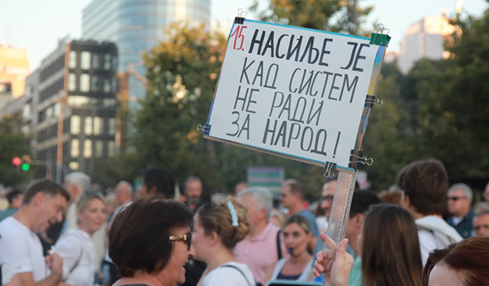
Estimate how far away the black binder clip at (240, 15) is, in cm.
328.3
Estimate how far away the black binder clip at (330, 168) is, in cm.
287.1
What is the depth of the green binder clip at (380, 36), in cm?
291.0
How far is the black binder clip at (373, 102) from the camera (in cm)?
290.2
